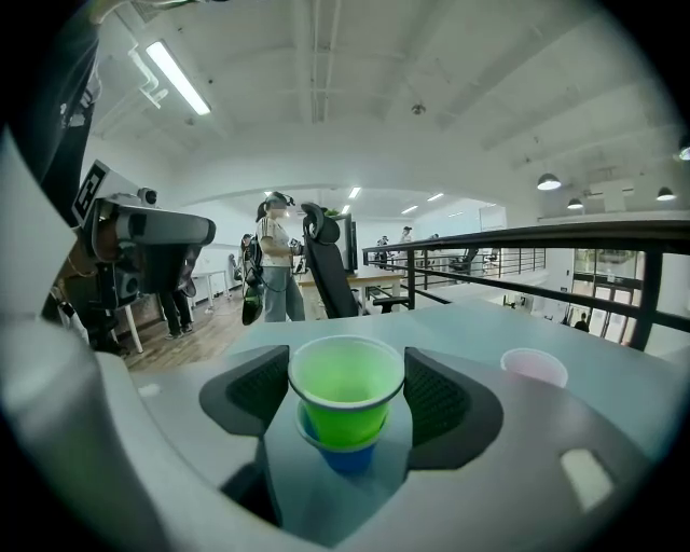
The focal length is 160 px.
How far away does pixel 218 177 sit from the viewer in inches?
91.66

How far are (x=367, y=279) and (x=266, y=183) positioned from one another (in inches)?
101.82

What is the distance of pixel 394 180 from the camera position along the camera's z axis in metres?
2.81

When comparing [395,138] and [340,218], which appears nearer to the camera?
[340,218]

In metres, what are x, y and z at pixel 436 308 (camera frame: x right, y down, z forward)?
(0.304, 0.124, 0.498)

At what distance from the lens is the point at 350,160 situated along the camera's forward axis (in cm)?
261.8

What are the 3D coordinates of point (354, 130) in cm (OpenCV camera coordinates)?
(16.9, -260.9, 247.5)

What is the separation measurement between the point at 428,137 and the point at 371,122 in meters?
1.25

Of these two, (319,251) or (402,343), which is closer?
(402,343)

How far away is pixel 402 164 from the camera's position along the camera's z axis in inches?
107.82

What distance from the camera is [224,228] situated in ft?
14.92

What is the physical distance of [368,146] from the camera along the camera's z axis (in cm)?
258.1

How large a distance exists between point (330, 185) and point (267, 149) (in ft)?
4.44

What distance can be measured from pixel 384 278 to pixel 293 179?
8.080 ft

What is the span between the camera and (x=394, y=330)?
1.257ft

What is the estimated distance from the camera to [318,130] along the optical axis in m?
2.41

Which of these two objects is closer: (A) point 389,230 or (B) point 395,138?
(B) point 395,138

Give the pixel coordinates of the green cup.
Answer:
(345,403)
